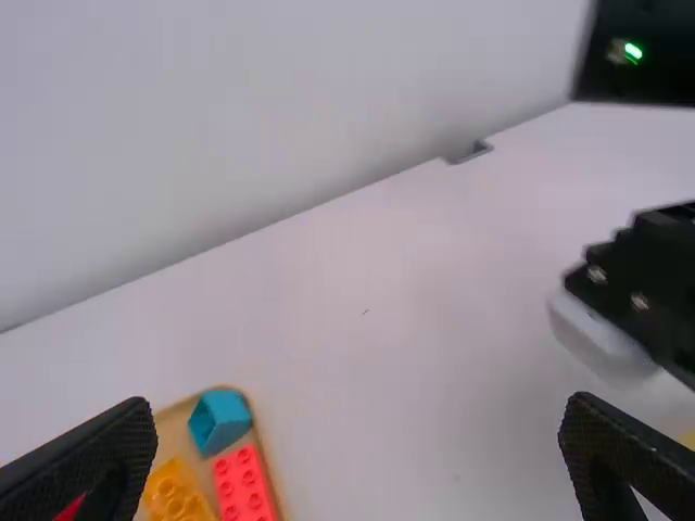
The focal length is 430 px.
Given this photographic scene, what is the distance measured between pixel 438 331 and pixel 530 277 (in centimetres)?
10.3

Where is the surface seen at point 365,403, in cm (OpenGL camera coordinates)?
(0.6, -10.6, -32.3)

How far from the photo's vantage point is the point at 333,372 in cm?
34.6

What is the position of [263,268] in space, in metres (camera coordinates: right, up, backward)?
(-0.100, -0.004, -0.452)

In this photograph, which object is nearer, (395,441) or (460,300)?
(395,441)

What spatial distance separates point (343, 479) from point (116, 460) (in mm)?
235

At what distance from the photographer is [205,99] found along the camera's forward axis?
16.46 inches

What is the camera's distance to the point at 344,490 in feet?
0.920

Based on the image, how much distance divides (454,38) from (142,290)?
1.499ft

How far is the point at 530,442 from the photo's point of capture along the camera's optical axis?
0.927ft

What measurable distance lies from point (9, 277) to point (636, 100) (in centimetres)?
54.4

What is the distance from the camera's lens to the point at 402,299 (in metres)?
0.391

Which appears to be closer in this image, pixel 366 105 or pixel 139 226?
pixel 139 226

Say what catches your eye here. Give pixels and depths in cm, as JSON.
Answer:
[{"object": "orange studded block", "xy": [175, 492], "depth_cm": 27.4}]

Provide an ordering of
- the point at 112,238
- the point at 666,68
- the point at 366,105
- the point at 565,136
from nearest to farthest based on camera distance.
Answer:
the point at 666,68, the point at 112,238, the point at 366,105, the point at 565,136

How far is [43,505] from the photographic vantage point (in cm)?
6.3

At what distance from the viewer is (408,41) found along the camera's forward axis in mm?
475

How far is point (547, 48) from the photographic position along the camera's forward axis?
1.829ft
